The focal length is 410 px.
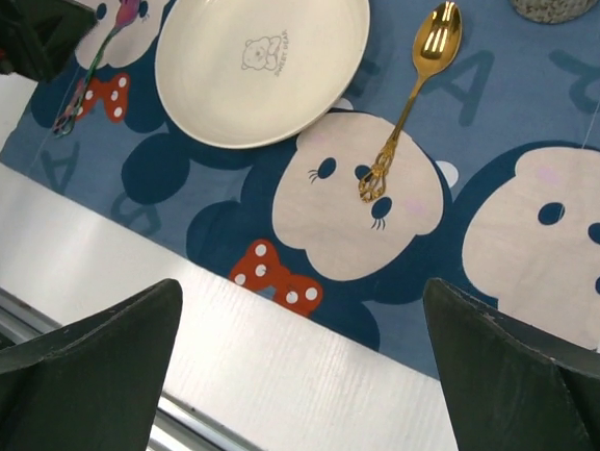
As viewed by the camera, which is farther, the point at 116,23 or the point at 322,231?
the point at 116,23

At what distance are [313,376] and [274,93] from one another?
24.0 centimetres

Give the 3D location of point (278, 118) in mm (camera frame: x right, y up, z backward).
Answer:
(-19, 93, -356)

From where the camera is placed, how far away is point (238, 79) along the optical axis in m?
0.377

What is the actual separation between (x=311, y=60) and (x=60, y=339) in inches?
12.59

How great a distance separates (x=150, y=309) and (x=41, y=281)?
36.1 centimetres

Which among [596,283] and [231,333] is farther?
[231,333]

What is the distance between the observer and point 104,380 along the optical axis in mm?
94

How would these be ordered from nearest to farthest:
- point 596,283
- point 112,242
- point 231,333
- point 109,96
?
point 596,283
point 231,333
point 112,242
point 109,96

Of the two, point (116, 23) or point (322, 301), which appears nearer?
point (322, 301)

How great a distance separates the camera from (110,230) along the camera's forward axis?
39.4 centimetres

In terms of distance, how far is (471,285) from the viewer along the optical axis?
28.2cm

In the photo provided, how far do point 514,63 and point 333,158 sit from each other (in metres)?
0.155

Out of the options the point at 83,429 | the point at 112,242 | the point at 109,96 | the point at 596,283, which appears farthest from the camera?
the point at 109,96

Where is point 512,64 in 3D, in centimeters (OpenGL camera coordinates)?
(16.1, 12.2, -30.4)

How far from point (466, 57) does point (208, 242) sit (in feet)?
0.849

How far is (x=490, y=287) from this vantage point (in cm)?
27.8

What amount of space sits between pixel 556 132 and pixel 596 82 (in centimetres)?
4.5

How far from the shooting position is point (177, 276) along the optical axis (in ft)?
1.183

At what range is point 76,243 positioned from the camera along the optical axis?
1.327 feet

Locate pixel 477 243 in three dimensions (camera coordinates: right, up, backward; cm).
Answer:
(12.7, -1.3, -28.7)

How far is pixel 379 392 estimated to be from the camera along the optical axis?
0.289 meters

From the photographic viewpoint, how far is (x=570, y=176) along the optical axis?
0.906 ft
